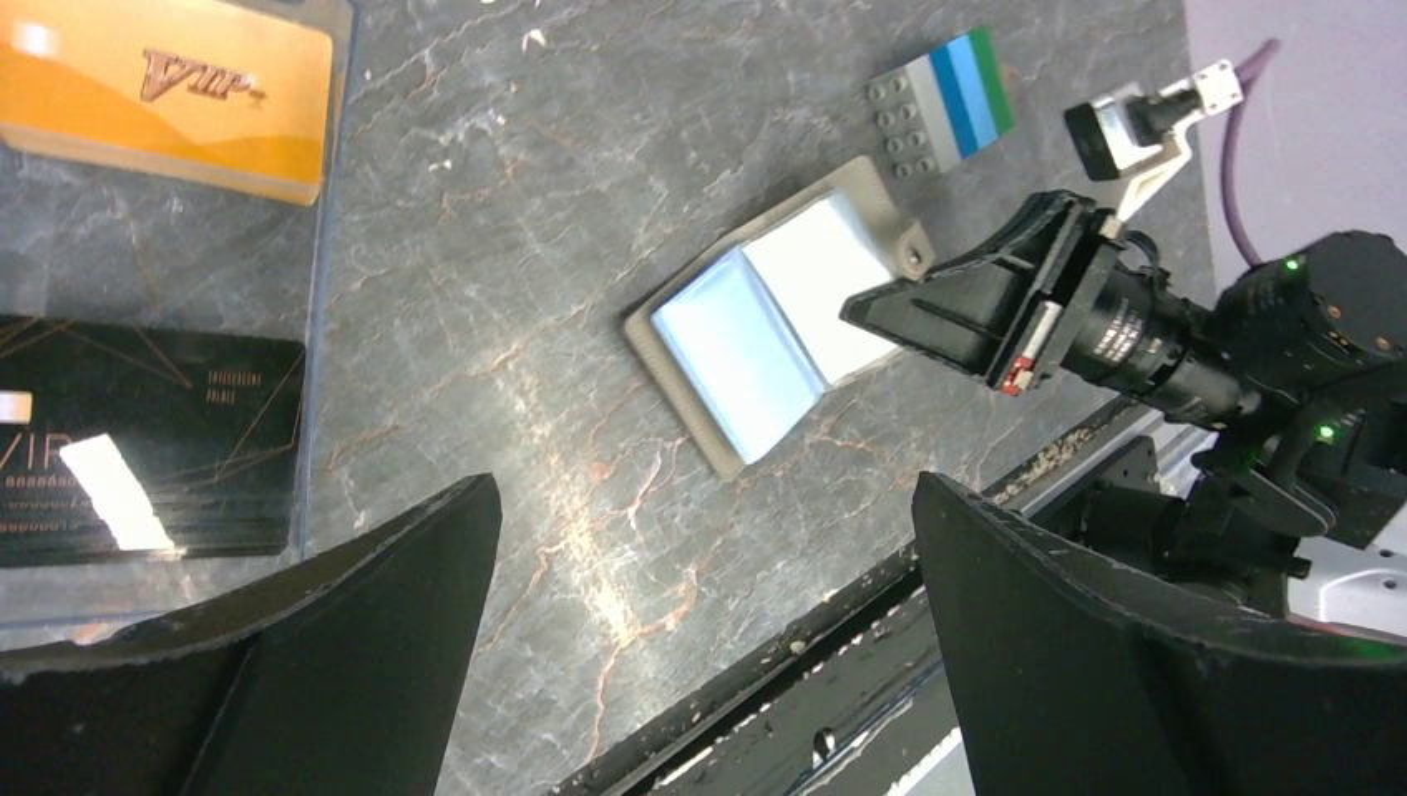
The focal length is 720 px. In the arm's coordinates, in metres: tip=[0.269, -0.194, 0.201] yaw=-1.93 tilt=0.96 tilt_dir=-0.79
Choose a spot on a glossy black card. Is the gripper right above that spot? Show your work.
Glossy black card: at (143, 438)
Spot straight below the gripper: (484, 428)
Gap right in the picture ≈ -0.115 m
Gap up in the picture ≈ 0.004 m
Picture right, in the arm's axes = (cos(yaw), sin(yaw)) = (cos(-1.93), sin(-1.93)) = (-0.352, -0.936)
Picture up, in the arm's axes = (-sin(yaw), cos(yaw)) = (0.936, -0.352)
Move = gap right × picture right + gap up × picture up = -0.115 × (-0.352, -0.936) + 0.004 × (0.936, -0.352) = (0.044, 0.106) m
Goal = tip + move = (0.269, -0.194) + (0.044, 0.106) = (0.313, -0.088) m
Distance to move = √(0.044² + 0.106²) = 0.115 m
Lined up (within 0.02 m)? 0.115 ≥ 0.02, so no
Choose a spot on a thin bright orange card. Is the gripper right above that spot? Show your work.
Thin bright orange card: at (168, 83)
Spot straight below the gripper: (484, 428)
Gap right in the picture ≈ -0.105 m
Gap up in the picture ≈ 0.118 m
Picture right, in the arm's axes = (cos(yaw), sin(yaw)) = (cos(-1.93), sin(-1.93)) = (-0.352, -0.936)
Picture up, in the arm's axes = (-sin(yaw), cos(yaw)) = (0.936, -0.352)
Move = gap right × picture right + gap up × picture up = -0.105 × (-0.352, -0.936) + 0.118 × (0.936, -0.352) = (0.147, 0.057) m
Goal = tip + move = (0.269, -0.194) + (0.147, 0.057) = (0.416, -0.137) m
Distance to move = √(0.147² + 0.057²) = 0.158 m
Lined up (within 0.02 m)? 0.158 ≥ 0.02, so no
